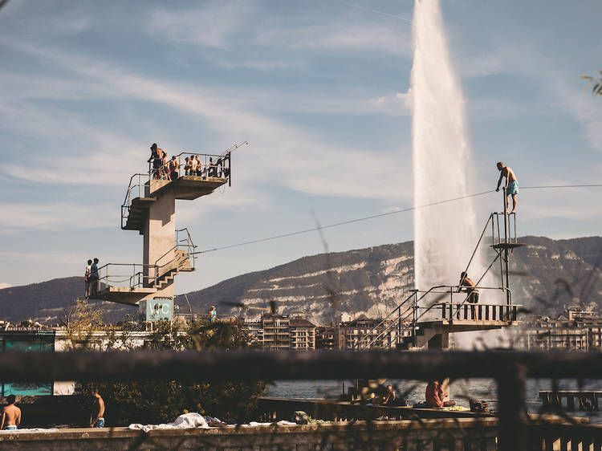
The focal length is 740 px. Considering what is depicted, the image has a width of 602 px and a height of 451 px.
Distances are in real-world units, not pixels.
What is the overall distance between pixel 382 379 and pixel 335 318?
1199mm

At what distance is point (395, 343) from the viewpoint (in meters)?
29.8

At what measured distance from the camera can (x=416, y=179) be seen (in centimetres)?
6419

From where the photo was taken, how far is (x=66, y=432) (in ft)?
38.1

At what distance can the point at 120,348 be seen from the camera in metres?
28.5

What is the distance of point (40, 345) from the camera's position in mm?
31594

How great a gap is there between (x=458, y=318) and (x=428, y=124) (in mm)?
42369

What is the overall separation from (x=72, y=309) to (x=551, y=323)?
35.1 m

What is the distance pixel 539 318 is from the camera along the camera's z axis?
10.7ft

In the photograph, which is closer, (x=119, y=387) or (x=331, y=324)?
(x=331, y=324)

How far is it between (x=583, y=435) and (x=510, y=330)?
11180mm

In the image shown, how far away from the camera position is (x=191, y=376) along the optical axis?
1445mm

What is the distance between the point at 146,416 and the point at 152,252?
2764 centimetres

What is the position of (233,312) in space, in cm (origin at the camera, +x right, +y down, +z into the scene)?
(-31, 40, 337)

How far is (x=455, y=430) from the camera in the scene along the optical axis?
235 centimetres

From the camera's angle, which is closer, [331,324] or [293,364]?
[293,364]

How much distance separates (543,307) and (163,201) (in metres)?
47.3

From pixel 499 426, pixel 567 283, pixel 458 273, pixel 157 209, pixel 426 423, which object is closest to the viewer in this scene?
pixel 499 426

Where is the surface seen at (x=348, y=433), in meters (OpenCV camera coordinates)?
(0.13, 0.58, 2.05)

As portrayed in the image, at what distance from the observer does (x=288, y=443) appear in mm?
2408

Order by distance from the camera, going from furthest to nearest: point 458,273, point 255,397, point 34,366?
point 458,273, point 255,397, point 34,366

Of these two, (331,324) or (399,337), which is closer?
(331,324)

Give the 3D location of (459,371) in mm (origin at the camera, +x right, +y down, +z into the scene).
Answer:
(355, 328, 1661)
